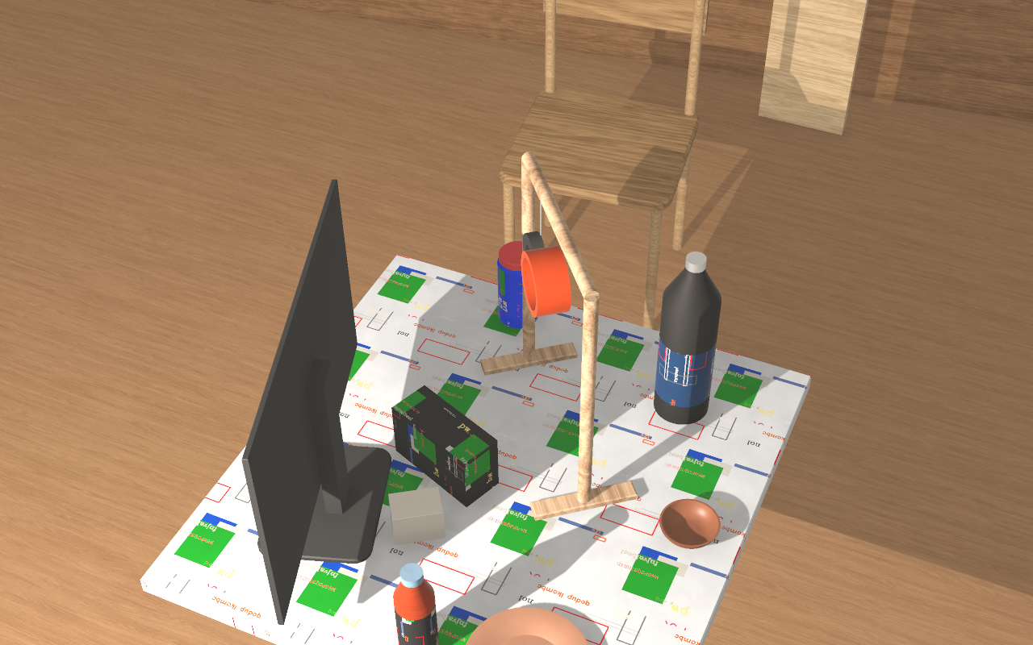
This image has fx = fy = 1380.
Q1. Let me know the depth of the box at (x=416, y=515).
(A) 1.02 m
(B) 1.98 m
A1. B

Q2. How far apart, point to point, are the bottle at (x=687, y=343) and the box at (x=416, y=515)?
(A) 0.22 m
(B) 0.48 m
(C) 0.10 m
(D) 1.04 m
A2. B

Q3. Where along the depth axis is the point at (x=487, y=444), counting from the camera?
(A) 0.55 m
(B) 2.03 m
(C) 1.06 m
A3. B

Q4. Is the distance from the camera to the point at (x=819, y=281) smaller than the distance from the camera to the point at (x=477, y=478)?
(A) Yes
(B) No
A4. B

